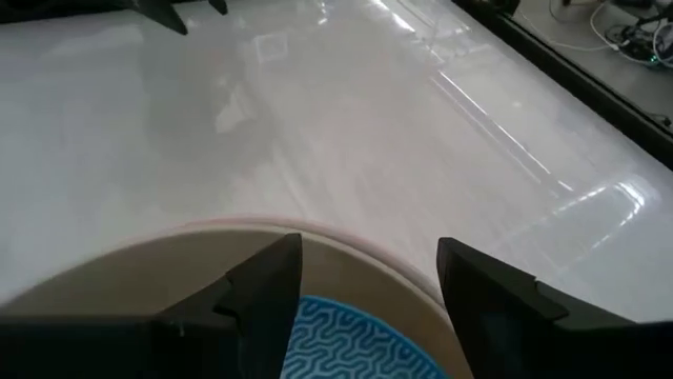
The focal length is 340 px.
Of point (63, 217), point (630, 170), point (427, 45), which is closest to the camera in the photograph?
point (63, 217)

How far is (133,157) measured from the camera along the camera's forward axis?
29.8 centimetres

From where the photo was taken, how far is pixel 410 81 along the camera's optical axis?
399 millimetres

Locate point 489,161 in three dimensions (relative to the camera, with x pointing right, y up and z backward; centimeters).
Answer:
(14.6, 2.8, -32.5)

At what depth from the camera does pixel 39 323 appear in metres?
0.03

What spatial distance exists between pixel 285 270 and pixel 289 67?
357 mm

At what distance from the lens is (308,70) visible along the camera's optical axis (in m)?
0.40

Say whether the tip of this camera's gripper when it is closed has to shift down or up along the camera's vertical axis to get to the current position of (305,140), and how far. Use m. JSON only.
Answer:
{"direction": "up", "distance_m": 0.067}

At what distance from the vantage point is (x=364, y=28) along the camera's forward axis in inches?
18.27

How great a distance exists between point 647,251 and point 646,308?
5.5 cm

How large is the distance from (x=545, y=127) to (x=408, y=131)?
15.1cm

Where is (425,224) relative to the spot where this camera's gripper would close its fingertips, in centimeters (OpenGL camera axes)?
(6.1, -0.9, -16.6)

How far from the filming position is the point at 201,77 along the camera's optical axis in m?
0.38

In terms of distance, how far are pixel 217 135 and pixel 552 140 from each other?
33.7 cm

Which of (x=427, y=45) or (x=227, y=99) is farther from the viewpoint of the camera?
(x=427, y=45)

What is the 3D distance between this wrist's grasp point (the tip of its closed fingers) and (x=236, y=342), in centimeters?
6.0

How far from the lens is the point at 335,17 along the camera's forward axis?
1.571ft

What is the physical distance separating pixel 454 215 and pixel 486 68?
0.799 ft

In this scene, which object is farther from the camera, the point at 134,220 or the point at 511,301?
the point at 134,220

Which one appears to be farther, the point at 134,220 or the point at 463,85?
the point at 463,85

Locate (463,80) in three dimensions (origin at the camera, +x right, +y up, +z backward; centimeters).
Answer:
(15.1, 13.2, -40.8)

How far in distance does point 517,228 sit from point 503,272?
0.23 meters

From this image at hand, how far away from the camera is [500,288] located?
2.82 inches

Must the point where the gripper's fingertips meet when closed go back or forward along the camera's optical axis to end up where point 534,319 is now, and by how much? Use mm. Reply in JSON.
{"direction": "back", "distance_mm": 48}

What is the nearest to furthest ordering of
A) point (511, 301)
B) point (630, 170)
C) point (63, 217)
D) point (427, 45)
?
point (511, 301), point (63, 217), point (630, 170), point (427, 45)

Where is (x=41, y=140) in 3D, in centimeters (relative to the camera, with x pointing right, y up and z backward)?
(-26.5, 4.5, -30.3)

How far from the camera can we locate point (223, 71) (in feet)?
1.27
